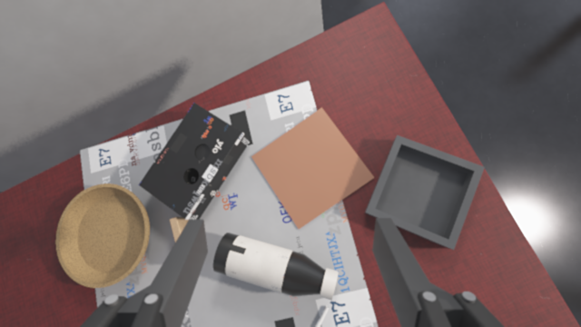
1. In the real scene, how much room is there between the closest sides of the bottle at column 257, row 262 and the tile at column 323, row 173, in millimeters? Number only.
28
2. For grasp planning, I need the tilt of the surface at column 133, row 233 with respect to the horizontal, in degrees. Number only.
0
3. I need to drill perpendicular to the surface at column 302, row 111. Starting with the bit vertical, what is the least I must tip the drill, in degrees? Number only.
0
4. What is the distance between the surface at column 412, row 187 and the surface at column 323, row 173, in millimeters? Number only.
103
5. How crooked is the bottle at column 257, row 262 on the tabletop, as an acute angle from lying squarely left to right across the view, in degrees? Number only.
15
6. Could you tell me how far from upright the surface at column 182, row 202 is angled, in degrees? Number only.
90
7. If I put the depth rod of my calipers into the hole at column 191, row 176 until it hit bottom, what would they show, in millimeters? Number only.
31
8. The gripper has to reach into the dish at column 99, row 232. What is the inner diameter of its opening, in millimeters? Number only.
117
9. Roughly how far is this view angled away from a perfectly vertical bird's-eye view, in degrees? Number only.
14
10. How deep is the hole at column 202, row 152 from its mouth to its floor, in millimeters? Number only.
4
